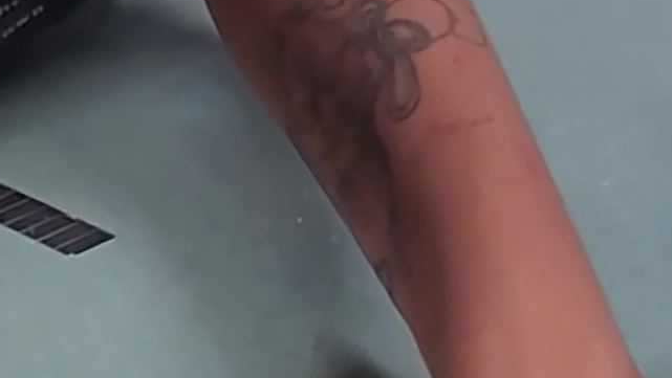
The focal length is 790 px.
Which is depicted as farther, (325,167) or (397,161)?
(325,167)

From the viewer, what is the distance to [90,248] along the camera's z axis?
0.348m

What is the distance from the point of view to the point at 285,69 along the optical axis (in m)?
0.254

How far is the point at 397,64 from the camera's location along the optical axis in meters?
0.217

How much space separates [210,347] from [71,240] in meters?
0.085

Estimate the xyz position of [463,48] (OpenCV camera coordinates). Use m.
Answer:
(0.036, -0.040, 0.220)

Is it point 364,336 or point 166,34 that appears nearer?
point 364,336

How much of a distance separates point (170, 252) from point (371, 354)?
0.101m

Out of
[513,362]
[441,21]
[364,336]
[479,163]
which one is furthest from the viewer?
[364,336]

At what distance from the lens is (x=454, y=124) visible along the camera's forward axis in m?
0.201

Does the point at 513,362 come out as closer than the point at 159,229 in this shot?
Yes

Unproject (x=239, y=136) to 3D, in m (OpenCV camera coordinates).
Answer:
(-0.046, -0.025, 0.385)

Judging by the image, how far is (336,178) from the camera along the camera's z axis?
237mm

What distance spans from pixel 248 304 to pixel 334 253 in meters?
0.040

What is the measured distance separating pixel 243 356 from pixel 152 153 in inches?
4.90

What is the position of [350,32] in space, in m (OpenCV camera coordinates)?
(0.004, -0.046, 0.230)

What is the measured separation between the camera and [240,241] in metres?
0.342

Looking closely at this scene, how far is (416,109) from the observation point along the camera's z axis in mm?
209

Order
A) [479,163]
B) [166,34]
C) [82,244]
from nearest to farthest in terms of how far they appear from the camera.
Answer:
[479,163] < [82,244] < [166,34]

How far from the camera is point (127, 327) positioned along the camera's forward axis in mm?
322

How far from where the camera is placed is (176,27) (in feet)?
1.448

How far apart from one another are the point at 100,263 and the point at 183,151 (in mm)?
71

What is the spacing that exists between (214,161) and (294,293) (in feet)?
0.289
